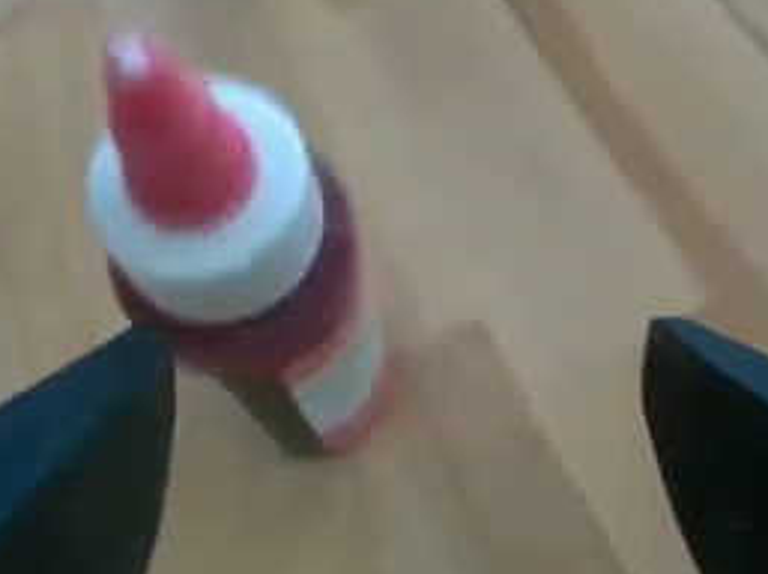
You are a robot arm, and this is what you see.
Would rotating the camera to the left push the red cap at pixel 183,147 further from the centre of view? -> no
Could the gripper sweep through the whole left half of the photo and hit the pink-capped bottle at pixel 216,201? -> yes
